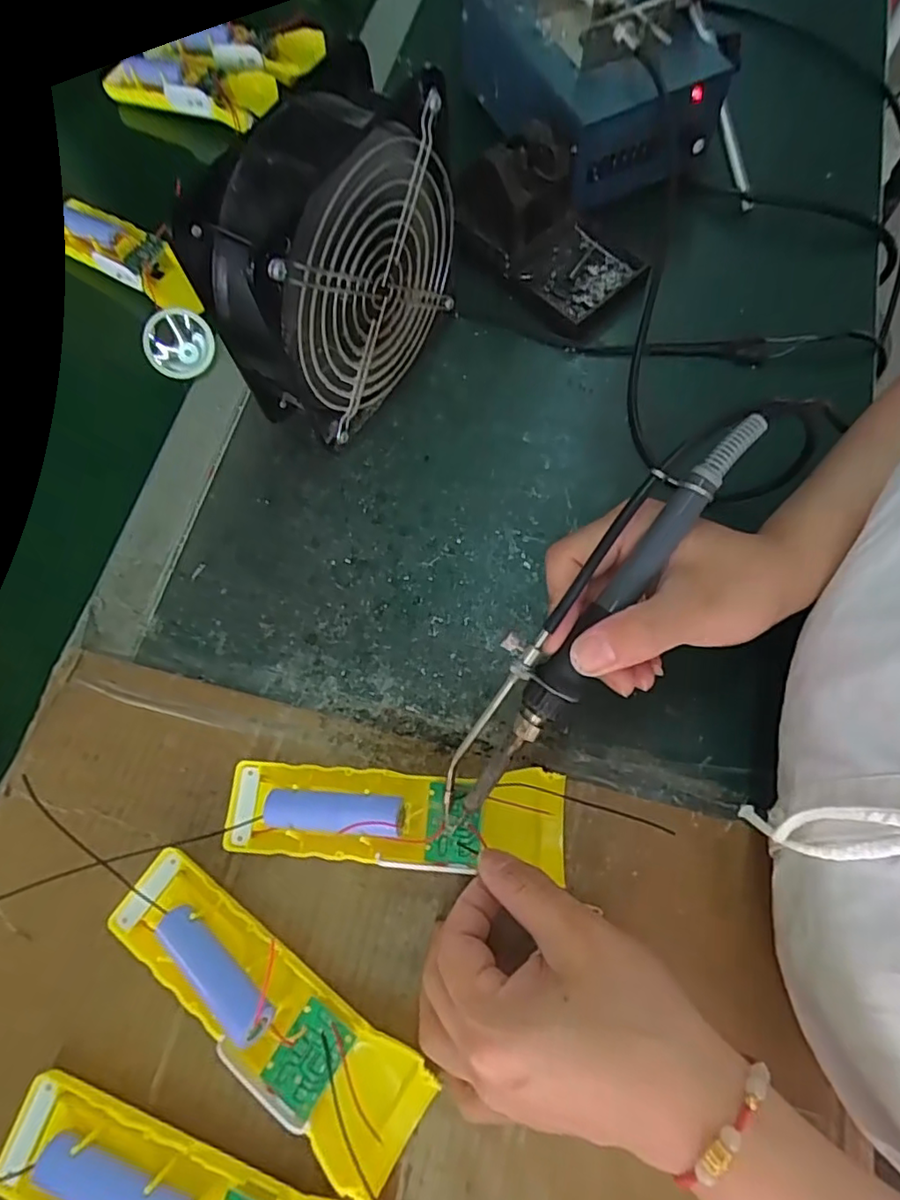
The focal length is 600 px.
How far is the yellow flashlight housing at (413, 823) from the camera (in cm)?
28.0
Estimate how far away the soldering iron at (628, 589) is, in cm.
25.0
